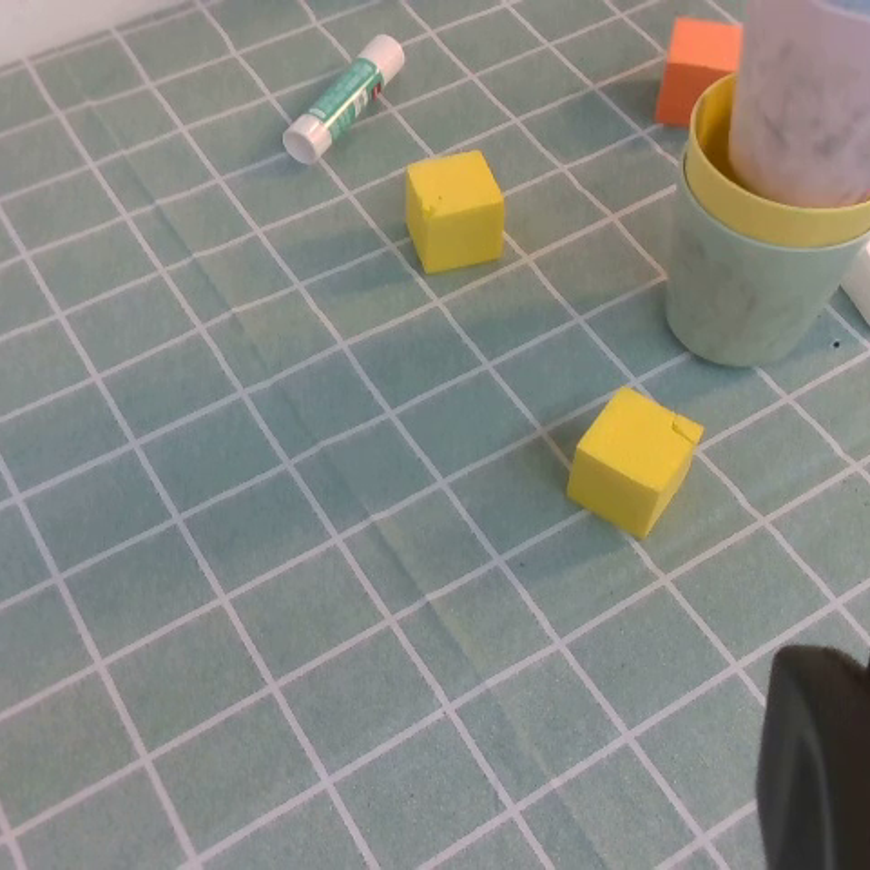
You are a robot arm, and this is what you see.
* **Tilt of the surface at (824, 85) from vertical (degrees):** 9
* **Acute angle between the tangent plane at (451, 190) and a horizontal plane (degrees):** 2
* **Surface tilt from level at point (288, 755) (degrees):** 0
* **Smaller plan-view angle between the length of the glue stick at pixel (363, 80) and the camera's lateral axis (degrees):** 56
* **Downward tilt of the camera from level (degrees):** 56
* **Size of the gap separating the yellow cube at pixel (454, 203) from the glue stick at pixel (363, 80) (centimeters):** 6.0
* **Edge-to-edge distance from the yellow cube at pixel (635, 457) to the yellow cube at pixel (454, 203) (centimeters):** 10.3
